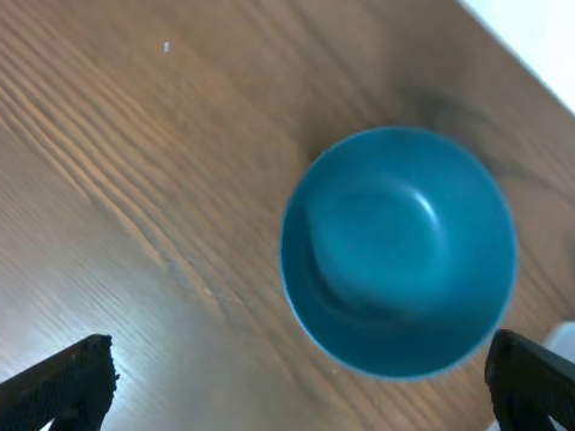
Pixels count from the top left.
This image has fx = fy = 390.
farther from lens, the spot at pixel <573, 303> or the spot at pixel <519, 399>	the spot at pixel <573, 303>
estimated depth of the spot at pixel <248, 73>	32.0 cm
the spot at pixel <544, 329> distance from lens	33.7 cm
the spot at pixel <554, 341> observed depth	33.4 cm
